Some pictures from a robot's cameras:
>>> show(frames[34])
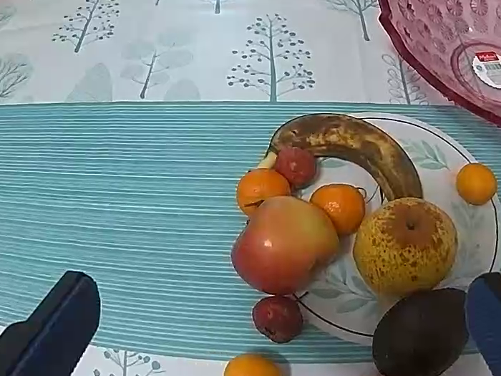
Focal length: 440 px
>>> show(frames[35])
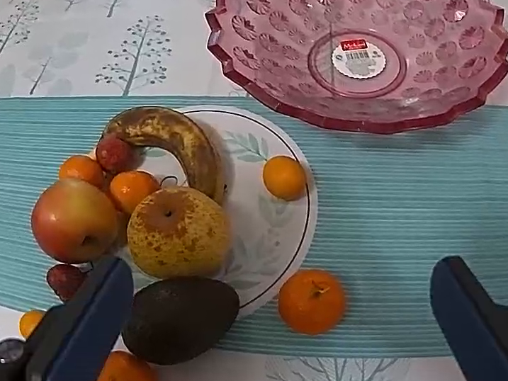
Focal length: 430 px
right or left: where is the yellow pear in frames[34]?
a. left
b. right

b. right

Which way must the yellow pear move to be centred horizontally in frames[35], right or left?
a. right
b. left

a. right

